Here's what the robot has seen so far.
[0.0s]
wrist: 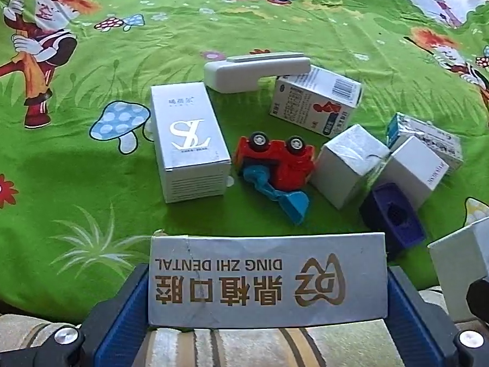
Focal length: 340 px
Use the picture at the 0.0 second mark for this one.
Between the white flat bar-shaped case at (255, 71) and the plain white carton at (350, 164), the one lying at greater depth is the white flat bar-shaped case.
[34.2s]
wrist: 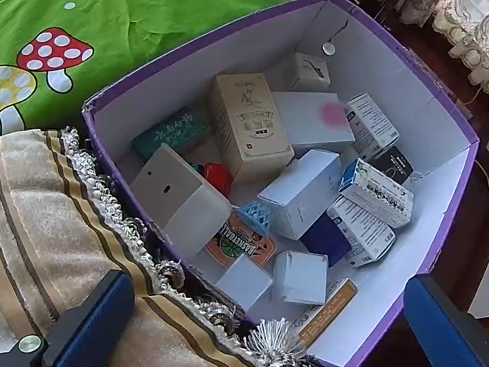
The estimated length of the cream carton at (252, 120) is 11 centimeters.
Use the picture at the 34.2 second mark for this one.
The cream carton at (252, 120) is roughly 6 centimeters across.
